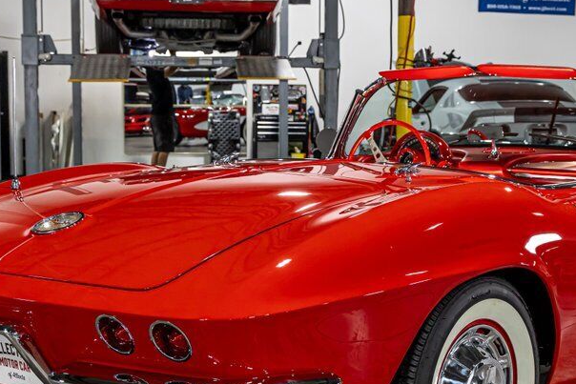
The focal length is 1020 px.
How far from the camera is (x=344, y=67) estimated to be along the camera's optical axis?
14781 millimetres

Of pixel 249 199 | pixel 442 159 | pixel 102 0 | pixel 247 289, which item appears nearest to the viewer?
pixel 247 289

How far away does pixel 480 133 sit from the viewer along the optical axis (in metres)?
3.71

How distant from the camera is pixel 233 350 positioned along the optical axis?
1990 millimetres

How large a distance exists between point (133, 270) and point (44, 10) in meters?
13.1

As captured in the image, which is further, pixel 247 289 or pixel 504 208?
pixel 504 208

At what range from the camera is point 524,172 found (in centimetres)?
346

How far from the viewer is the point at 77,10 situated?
9434 mm

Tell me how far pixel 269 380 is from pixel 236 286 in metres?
0.20

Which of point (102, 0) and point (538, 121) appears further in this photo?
point (102, 0)

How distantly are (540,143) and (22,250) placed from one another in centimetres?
204

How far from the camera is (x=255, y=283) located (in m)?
2.04

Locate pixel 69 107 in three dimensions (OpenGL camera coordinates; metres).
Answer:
(-3.10, 1.20, -14.82)

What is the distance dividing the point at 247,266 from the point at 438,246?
46 cm

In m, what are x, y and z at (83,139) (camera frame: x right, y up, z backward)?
(-2.95, 0.75, -15.02)

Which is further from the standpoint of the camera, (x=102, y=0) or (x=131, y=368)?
(x=102, y=0)

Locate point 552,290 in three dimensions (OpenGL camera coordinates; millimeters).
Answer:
(682, -253, -2595)

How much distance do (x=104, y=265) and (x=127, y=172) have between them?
0.84m

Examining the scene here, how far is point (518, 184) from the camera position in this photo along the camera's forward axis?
276cm

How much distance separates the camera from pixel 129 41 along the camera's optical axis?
784 cm

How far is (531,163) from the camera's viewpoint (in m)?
3.54

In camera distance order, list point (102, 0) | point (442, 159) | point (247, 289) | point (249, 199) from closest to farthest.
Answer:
1. point (247, 289)
2. point (249, 199)
3. point (442, 159)
4. point (102, 0)

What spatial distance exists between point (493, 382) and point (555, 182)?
795 millimetres
